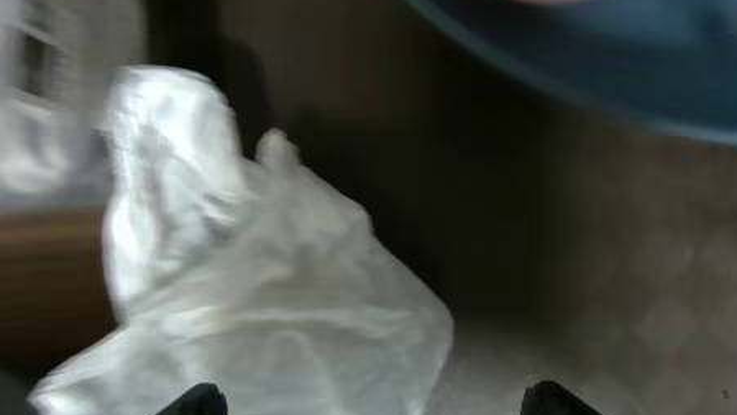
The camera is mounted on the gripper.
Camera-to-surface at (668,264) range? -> 13.4 centimeters
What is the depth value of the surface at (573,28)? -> 13.4 centimeters
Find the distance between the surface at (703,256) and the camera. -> 13.4 centimeters
